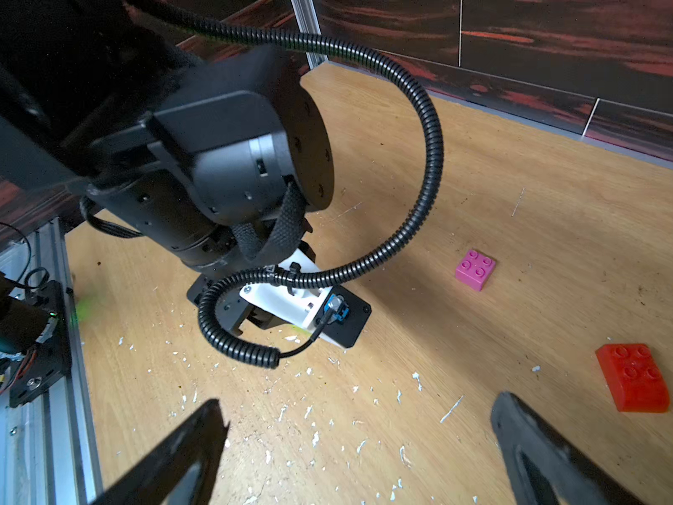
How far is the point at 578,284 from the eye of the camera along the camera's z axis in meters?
0.286

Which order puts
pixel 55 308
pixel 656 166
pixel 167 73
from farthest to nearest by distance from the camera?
pixel 55 308 > pixel 656 166 > pixel 167 73

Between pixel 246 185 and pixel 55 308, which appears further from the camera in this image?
pixel 55 308

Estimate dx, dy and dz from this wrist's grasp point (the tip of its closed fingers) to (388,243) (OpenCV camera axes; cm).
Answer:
(1.9, -5.4, 3.6)

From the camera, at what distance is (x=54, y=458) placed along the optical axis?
0.343 m

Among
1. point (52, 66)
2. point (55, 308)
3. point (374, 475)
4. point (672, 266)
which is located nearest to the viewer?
point (52, 66)

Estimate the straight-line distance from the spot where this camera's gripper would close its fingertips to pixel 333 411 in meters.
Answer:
0.215

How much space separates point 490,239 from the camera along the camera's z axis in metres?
0.342

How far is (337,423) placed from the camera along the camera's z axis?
279 mm

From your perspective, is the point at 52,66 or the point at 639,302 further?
the point at 639,302

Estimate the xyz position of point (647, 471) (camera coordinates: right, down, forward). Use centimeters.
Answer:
(23.5, 15.4, 20.2)

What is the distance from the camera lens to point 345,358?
0.312 m

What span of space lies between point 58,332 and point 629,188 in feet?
2.637

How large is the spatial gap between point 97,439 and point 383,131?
0.579 m

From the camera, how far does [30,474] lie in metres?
0.339

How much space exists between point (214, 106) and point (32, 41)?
0.182 ft

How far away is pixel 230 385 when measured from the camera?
1.088 ft

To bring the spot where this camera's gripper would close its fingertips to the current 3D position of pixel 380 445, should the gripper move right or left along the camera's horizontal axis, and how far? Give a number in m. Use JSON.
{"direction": "right", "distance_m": 0.035}

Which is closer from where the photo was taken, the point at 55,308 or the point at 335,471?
the point at 335,471

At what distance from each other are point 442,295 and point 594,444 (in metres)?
0.166

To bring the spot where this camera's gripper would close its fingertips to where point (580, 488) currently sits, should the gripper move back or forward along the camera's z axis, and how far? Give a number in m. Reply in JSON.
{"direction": "back", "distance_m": 0.037}

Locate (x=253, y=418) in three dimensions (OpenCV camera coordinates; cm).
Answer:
(-8.6, 16.3, 30.5)

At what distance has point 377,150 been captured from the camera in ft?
1.627

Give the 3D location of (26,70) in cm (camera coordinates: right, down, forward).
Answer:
(-10.3, -5.6, 9.9)

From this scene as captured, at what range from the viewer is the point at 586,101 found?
1.251ft

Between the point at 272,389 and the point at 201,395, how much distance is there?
0.290 ft

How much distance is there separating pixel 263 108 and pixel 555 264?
1.110 ft
